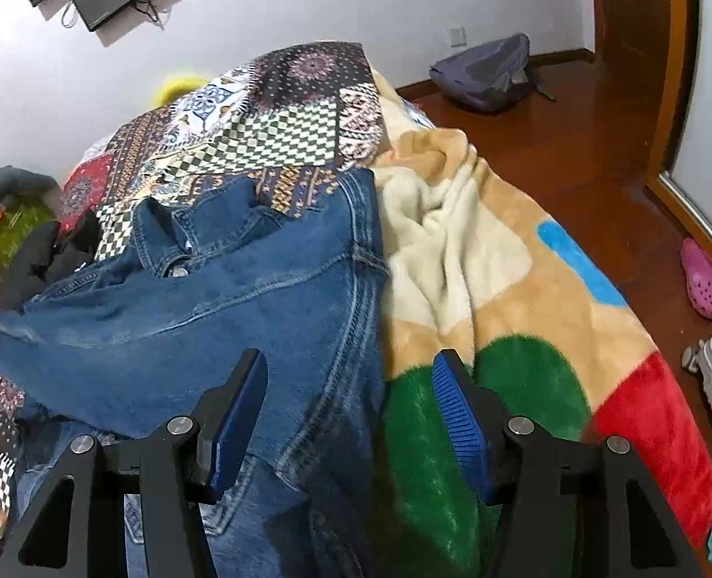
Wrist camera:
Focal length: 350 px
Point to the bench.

can't see any bench

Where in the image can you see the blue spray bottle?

no blue spray bottle visible

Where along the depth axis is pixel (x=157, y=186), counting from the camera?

446mm

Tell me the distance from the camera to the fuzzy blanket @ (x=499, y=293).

213mm

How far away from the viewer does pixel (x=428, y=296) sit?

214mm

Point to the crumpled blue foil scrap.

no crumpled blue foil scrap in view

